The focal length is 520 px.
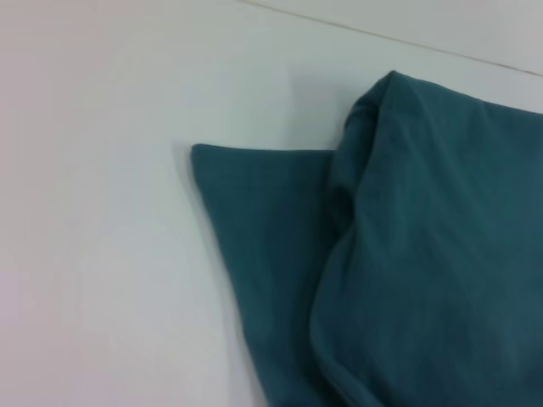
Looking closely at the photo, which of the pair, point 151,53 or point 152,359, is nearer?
point 152,359

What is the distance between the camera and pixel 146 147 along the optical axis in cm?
24.4

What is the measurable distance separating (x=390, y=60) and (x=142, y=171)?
19.6 cm

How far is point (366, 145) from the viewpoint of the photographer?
10.95 inches

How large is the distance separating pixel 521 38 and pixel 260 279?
0.340 meters

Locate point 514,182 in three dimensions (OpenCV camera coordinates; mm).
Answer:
(152, -15, 319)

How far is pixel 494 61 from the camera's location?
15.65 inches

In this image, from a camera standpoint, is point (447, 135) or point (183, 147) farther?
point (447, 135)

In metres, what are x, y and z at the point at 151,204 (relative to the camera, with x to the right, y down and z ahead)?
(-0.051, -0.001, 0.230)

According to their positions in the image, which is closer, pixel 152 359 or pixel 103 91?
pixel 152 359

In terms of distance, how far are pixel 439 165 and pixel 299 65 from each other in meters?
0.101

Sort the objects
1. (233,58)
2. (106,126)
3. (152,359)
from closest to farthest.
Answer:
(152,359) → (106,126) → (233,58)

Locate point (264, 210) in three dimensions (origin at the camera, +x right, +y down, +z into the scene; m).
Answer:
(-0.001, 0.002, 0.250)

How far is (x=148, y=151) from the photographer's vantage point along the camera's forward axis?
24.3cm

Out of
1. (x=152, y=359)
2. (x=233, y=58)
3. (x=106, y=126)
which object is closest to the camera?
(x=152, y=359)

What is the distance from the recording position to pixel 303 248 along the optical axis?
24.8cm

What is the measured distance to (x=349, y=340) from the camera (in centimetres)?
21.1

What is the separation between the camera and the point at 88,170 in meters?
0.227

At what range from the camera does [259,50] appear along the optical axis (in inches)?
11.99

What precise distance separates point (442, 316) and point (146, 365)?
0.132 metres

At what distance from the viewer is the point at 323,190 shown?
26.9cm

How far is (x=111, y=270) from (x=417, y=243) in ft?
0.464

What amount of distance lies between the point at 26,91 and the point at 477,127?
0.247 metres
